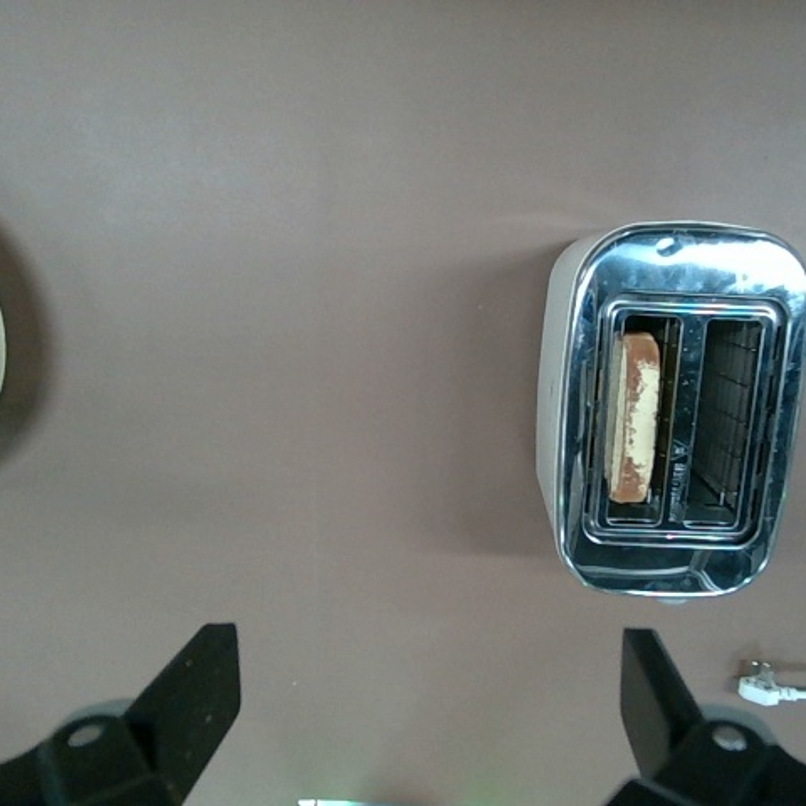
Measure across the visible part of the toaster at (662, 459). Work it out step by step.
Real size: about 24.5 cm
Edges: (649, 594), (686, 221)
Apparent size = sqrt((686 - 649)^2 + (594 - 221)^2) = 375 px
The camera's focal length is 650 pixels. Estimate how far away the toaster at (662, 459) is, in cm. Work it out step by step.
Depth = focal length * real size / apparent size = 650 * 24.5 / 375 = 42.5 cm
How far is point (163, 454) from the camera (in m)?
0.606
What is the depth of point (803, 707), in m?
0.665
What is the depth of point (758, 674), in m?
0.654
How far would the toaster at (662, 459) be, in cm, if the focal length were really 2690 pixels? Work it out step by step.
Depth = focal length * real size / apparent size = 2690 * 24.5 / 375 = 175.7 cm
